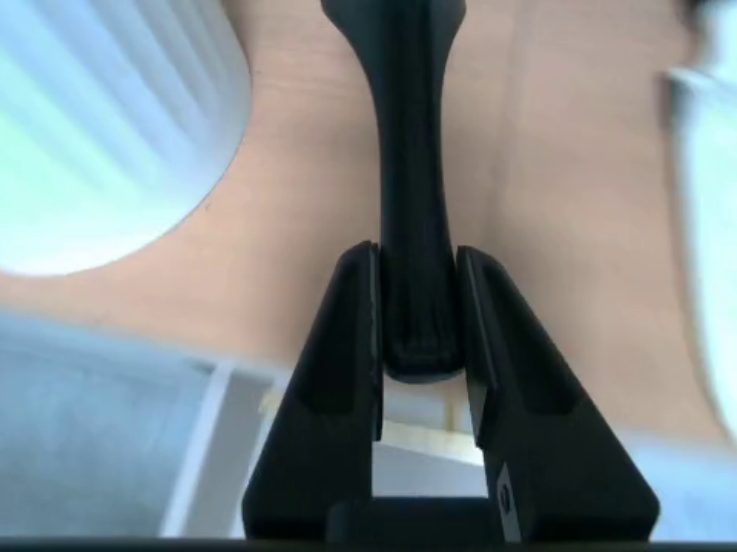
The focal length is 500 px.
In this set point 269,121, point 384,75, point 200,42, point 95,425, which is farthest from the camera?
point 95,425

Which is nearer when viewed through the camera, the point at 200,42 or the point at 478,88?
the point at 200,42

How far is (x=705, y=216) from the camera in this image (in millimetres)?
239

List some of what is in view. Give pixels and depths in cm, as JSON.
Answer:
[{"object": "black-handled utensil", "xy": [412, 154], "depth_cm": 14.7}]

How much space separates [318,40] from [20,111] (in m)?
0.184

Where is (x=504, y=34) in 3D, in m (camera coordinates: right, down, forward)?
(0.085, -0.152, 0.312)

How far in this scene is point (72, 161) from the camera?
187mm

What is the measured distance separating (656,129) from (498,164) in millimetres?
90

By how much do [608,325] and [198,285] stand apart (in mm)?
196

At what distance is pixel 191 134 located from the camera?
0.739 feet

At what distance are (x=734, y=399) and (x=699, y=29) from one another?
0.219 m

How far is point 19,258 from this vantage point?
23.9 centimetres

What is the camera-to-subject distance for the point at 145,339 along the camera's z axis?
0.808 ft

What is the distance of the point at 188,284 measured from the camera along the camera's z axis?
250 mm

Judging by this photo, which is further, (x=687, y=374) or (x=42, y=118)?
(x=687, y=374)

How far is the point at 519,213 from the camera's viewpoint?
256mm

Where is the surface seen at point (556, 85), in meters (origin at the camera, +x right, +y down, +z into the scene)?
(0.110, -0.112, 0.291)

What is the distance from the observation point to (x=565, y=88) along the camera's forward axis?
0.951ft
